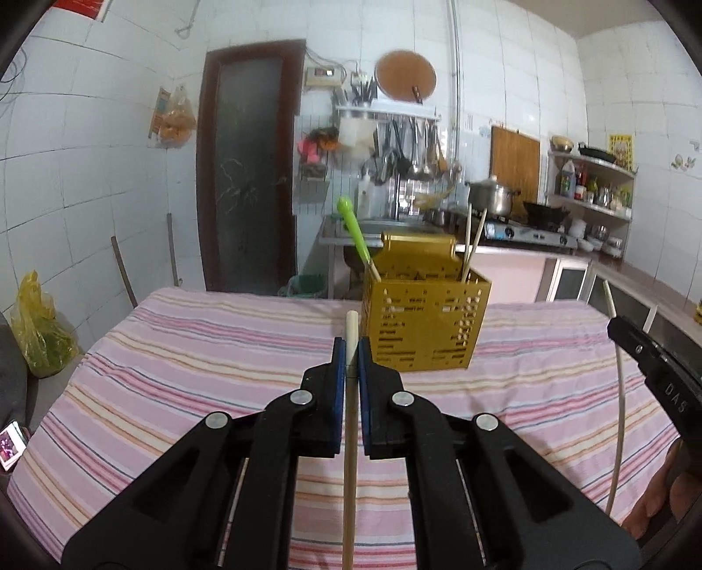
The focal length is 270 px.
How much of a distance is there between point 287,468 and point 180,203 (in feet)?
6.120

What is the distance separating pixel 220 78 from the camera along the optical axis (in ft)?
3.935

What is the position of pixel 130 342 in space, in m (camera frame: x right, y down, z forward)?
(-0.344, 0.098, 0.312)

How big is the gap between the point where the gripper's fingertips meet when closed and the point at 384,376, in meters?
0.047

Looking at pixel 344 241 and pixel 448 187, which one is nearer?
pixel 344 241

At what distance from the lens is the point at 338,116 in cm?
129.2

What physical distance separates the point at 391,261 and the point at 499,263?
1006 millimetres

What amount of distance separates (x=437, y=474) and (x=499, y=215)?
1.395 m

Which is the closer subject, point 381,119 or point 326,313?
point 326,313

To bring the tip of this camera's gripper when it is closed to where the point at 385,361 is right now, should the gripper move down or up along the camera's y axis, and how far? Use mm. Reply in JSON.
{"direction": "down", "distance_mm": 70}

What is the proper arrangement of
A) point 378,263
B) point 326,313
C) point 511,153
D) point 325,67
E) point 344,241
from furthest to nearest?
point 511,153
point 325,67
point 344,241
point 326,313
point 378,263

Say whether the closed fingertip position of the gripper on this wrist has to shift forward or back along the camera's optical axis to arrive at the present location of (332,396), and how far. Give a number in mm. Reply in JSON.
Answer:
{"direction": "back", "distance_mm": 56}

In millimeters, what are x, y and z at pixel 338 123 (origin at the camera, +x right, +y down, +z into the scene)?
(-67, -836, 1285)

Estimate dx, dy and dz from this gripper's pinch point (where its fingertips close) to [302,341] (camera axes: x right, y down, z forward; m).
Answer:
(-0.070, 0.056, 0.256)

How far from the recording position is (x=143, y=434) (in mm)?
185

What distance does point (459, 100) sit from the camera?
130.5 cm

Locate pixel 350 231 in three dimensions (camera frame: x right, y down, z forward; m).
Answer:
(-0.001, -0.056, 0.314)

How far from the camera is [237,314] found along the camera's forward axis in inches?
17.17

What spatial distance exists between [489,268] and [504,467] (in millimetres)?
1254

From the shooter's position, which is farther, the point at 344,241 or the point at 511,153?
the point at 511,153

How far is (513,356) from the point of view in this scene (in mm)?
358

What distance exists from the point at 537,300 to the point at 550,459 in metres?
1.369

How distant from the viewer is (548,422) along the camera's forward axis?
0.745 ft

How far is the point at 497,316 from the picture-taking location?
1.519ft

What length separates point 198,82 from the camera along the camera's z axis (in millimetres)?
1172

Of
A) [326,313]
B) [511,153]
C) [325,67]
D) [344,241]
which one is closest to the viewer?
[326,313]

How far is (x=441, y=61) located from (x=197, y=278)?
215.9 cm
